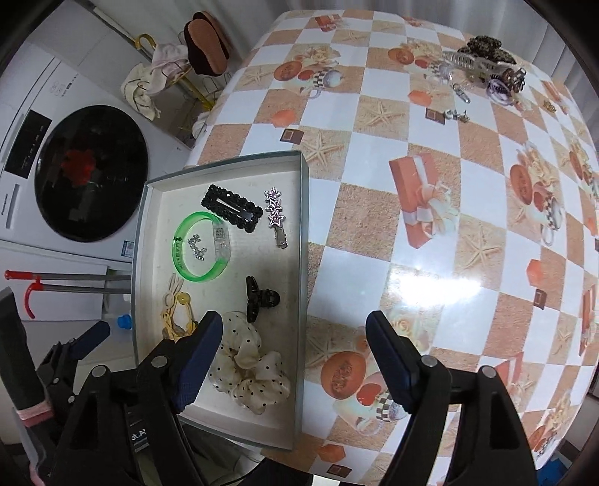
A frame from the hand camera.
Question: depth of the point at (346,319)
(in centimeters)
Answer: 20.0 centimeters

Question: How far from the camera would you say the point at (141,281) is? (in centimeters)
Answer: 24.3 centimeters

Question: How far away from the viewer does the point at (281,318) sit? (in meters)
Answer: 0.211 meters

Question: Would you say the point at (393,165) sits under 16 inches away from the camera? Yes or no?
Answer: yes

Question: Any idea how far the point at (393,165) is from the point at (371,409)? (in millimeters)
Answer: 244 millimeters

